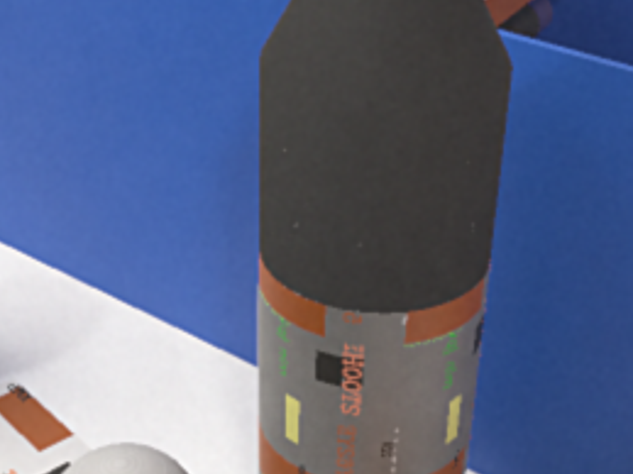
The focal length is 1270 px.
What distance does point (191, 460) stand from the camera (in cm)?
60.7

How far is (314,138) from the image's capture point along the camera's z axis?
16.47 inches

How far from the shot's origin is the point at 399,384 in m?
0.463

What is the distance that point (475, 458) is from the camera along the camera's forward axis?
1.972 feet

